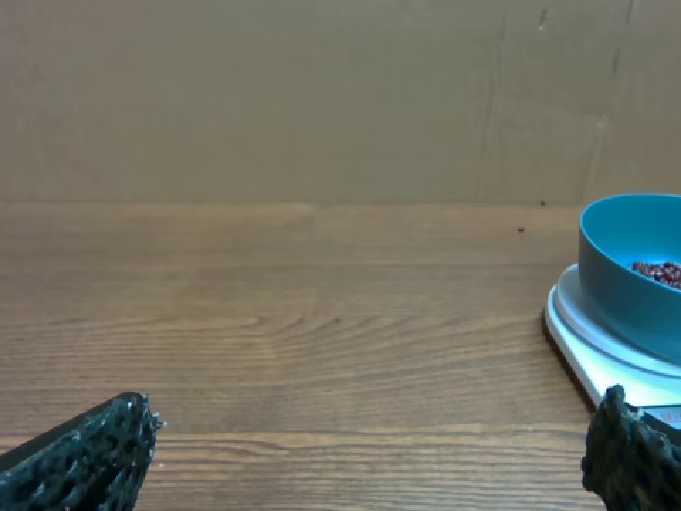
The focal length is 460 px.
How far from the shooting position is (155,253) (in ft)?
1.680

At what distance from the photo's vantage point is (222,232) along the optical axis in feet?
1.818

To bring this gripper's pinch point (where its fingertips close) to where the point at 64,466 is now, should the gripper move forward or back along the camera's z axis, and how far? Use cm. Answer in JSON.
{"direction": "back", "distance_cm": 2.2}

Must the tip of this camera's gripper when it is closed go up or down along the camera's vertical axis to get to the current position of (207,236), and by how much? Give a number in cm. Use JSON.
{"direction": "up", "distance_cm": 5.6}

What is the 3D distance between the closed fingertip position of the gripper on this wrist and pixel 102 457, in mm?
49

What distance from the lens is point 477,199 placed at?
2.025 feet

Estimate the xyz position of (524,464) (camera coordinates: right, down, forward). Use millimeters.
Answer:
(112, 127, 270)

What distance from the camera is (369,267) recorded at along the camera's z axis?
0.475 metres

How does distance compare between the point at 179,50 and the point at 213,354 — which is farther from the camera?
the point at 179,50

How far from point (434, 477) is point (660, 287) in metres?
0.173

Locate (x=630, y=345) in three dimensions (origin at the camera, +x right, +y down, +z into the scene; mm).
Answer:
(200, 62, 300)

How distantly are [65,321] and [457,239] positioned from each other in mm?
393

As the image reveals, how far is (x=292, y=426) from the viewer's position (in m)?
0.303

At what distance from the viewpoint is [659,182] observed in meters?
0.594

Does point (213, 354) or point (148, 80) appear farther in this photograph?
point (148, 80)

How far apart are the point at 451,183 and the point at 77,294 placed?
444 millimetres

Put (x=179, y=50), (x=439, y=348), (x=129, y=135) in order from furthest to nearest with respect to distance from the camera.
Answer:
(x=129, y=135)
(x=179, y=50)
(x=439, y=348)

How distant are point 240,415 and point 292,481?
6.4cm

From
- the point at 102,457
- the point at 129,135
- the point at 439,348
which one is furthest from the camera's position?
the point at 129,135

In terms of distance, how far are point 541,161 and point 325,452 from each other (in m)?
0.475

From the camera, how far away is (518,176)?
59.9cm

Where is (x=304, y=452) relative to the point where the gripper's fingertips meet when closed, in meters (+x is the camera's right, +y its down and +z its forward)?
(-0.029, 0.087, 0.191)

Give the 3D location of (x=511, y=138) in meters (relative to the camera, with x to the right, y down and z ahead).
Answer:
(0.219, -0.150, 0.573)

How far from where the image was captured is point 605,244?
374 millimetres

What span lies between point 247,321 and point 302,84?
303mm

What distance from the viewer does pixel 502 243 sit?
51.6 cm

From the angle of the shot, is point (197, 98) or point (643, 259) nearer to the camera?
point (643, 259)
